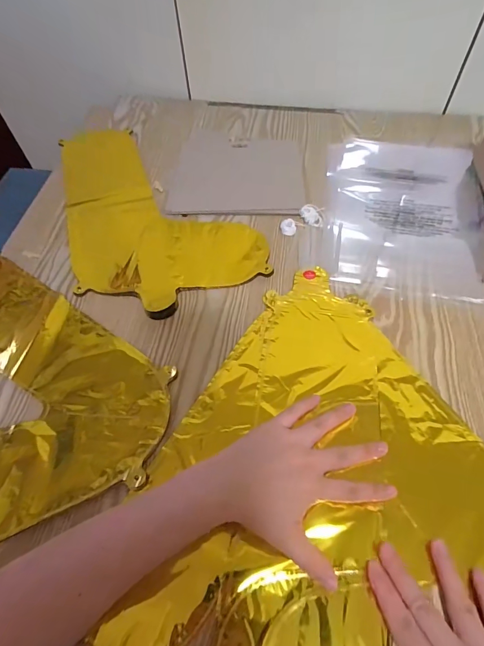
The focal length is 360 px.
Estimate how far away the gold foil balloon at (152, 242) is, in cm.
52.6
